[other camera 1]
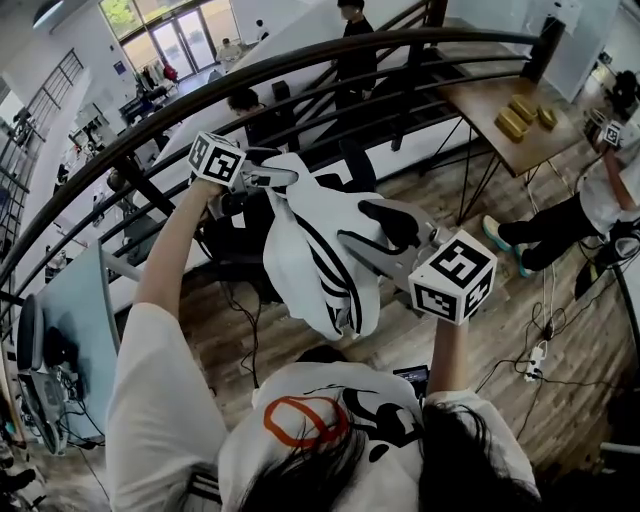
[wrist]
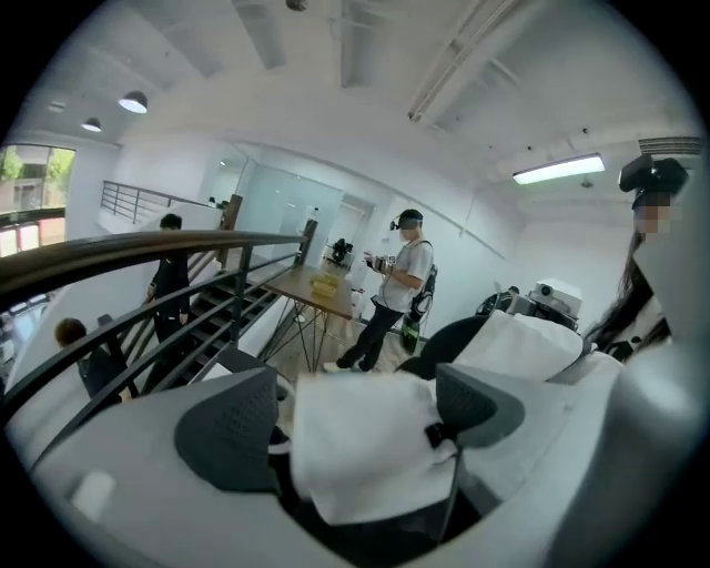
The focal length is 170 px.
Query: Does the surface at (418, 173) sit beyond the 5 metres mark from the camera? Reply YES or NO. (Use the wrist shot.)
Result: NO
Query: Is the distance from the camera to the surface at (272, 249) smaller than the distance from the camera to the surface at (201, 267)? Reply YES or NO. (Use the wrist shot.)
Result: NO
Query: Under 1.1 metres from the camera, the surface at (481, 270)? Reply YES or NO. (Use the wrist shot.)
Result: NO
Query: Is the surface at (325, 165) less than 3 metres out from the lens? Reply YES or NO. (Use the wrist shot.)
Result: YES
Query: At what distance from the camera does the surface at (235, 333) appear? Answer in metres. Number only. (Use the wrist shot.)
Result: 1.01
